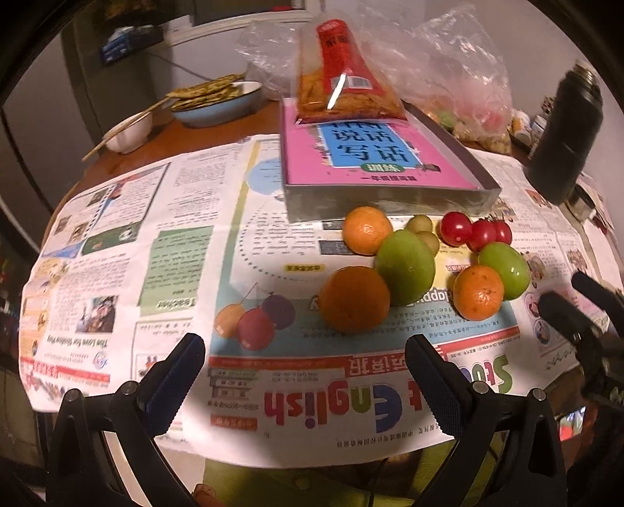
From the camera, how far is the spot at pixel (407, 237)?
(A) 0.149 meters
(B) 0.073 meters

(A) 0.149 meters

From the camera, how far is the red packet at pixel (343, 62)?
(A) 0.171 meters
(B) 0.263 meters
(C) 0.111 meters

(B) 0.263 meters

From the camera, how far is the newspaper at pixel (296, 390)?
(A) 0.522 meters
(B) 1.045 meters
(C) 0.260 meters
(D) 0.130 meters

(D) 0.130 meters

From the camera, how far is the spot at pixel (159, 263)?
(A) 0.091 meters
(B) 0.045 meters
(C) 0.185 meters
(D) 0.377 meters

(C) 0.185 meters

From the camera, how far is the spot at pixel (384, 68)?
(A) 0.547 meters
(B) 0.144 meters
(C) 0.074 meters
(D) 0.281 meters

(D) 0.281 meters

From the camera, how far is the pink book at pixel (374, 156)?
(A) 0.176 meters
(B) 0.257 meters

(B) 0.257 meters

